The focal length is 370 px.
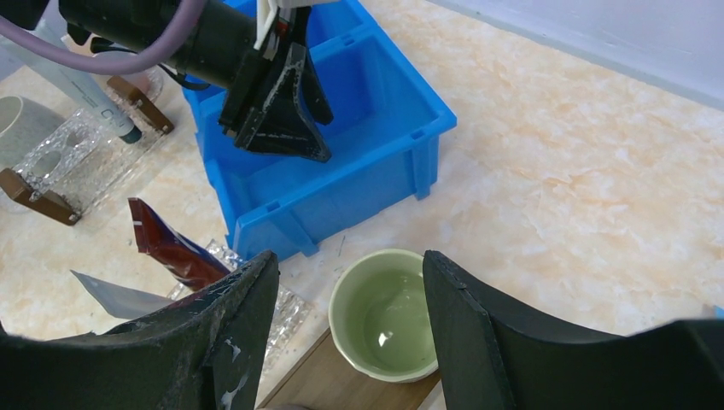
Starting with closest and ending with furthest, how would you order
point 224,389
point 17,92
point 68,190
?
point 224,389 < point 68,190 < point 17,92

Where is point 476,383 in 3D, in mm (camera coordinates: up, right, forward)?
(-41, 27, 86)

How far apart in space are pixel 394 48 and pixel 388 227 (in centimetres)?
18.3

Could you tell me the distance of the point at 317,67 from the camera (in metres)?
0.382

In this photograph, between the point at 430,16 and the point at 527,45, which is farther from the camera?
the point at 430,16

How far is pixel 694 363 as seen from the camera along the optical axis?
0.115ft

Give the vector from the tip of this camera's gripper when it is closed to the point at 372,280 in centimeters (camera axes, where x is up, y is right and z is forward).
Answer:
(-3.7, 1.2, 14.1)

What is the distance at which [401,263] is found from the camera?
27.4 centimetres

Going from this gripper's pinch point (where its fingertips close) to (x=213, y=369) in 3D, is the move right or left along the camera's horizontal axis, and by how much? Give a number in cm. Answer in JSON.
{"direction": "left", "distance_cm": 2.9}

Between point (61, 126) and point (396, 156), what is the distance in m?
0.446

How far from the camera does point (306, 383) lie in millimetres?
322

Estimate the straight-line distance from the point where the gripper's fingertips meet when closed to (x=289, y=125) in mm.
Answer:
181

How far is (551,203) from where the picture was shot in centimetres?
38.1

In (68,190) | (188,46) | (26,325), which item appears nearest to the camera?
(188,46)

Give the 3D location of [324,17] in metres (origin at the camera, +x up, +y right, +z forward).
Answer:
(0.258, -0.051, 0.499)

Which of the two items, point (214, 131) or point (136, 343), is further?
point (214, 131)

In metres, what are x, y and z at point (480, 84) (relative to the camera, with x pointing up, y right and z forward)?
(0.157, 0.150, 0.469)

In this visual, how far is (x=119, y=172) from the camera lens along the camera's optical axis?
500 millimetres

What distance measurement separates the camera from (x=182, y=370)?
6.7cm

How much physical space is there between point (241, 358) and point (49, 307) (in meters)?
0.480

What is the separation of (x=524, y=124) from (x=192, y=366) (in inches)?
17.39

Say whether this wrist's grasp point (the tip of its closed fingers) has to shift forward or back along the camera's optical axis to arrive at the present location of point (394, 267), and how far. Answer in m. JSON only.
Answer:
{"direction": "forward", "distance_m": 0.132}

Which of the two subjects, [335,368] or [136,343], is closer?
[136,343]

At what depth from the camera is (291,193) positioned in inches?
12.17

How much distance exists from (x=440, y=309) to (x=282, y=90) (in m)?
0.202

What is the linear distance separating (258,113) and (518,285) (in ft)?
0.915

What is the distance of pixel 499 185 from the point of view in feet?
1.315
